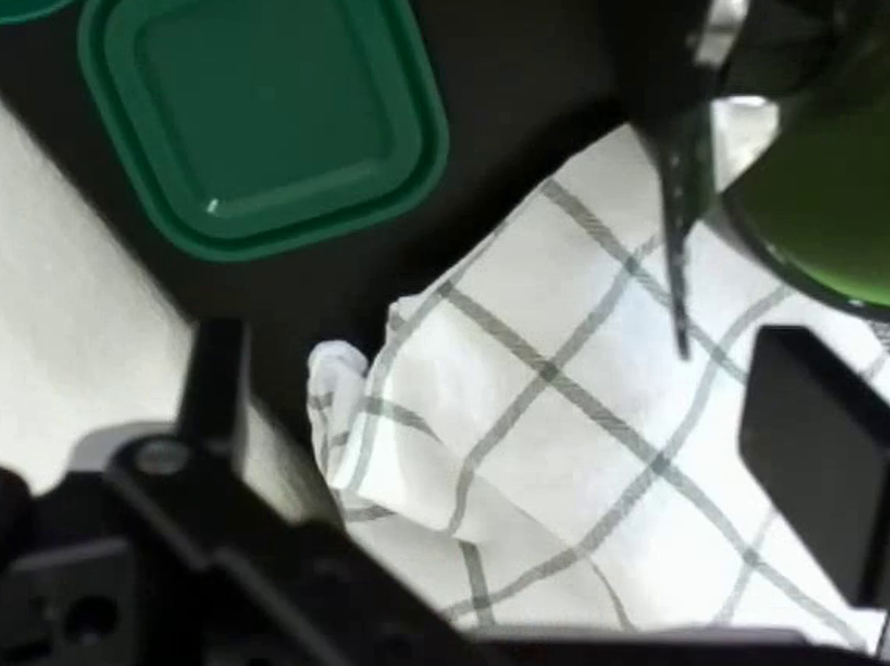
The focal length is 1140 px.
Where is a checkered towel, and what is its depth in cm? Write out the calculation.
Position in the image: (547, 491)
Edges: (433, 285), (866, 646)
Apparent size = √((866 − 433)² + (646 − 285)²) = 564 px
Real size ≈ 14.2 cm
Depth = focal length × real size / apparent size = 1140 × 14.2 / 564 = 28.7 cm
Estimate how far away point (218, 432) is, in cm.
12.8
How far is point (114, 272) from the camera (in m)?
0.34
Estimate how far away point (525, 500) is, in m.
0.30
